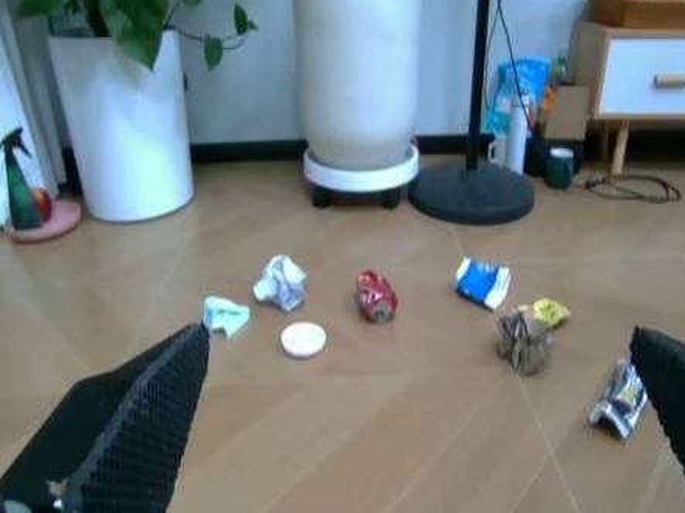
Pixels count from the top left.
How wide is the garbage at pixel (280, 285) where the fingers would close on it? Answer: 10.7 cm
